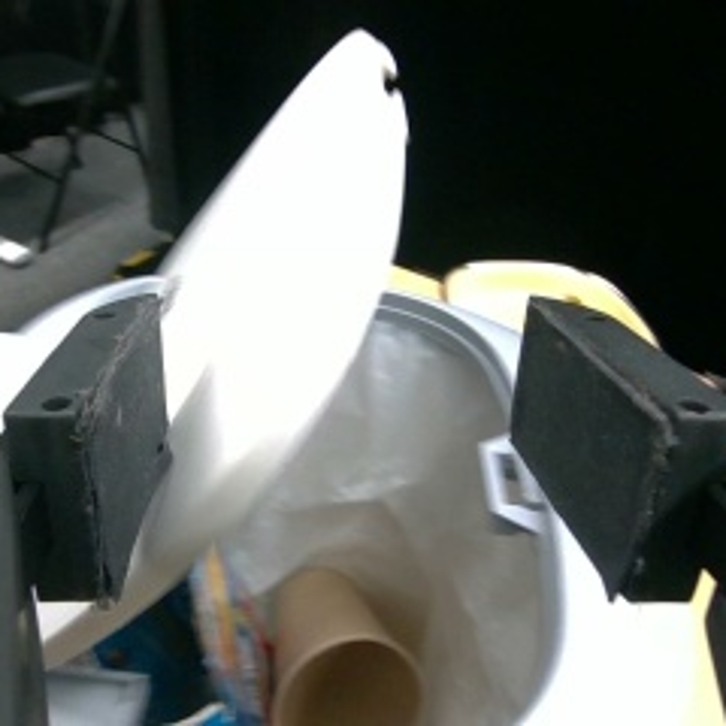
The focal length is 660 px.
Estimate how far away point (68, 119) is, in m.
2.514
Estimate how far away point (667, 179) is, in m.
0.936
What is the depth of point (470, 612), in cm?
29.1
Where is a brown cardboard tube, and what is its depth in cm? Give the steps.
Pixel: (346, 676)
Edges: (276, 647), (403, 647)
Apparent size = 403 - 276 = 127 px
Physical size ~ 6.2 cm
Distance = focal length * physical size / apparent size = 660 * 6.2 / 127 = 32.2 cm
